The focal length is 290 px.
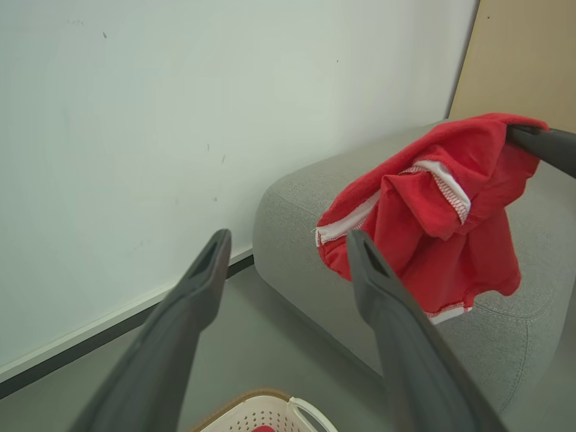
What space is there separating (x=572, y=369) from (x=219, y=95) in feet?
3.322

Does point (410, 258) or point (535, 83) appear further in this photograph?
point (535, 83)

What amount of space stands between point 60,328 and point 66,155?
1.162 feet

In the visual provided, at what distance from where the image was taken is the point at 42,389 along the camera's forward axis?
54.1cm

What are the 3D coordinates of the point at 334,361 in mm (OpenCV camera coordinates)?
(105, 326, 632)

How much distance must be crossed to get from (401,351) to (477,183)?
19.1 cm

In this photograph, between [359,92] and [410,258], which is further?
[359,92]

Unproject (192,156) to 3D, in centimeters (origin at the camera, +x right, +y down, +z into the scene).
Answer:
(-20.4, -12.9, 63.2)

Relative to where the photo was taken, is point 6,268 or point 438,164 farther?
point 6,268

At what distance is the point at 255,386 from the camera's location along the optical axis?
0.581 metres

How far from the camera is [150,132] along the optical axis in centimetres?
55.5

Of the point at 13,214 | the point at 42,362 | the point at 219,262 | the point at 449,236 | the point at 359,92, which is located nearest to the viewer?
the point at 219,262

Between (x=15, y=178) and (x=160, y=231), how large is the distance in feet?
0.882

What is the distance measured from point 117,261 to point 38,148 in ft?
0.842

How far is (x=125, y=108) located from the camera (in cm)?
51.1

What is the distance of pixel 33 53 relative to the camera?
1.317 feet

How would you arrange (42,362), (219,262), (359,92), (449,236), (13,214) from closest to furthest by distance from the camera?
(219,262)
(449,236)
(13,214)
(42,362)
(359,92)

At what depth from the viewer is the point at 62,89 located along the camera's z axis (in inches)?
17.35

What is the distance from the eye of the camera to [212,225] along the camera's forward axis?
0.734 meters

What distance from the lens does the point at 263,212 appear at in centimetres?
62.7

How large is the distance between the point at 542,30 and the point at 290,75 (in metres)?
0.965

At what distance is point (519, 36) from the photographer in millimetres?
1037

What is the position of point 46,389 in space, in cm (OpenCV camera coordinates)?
(-48.7, 35.0, 54.2)
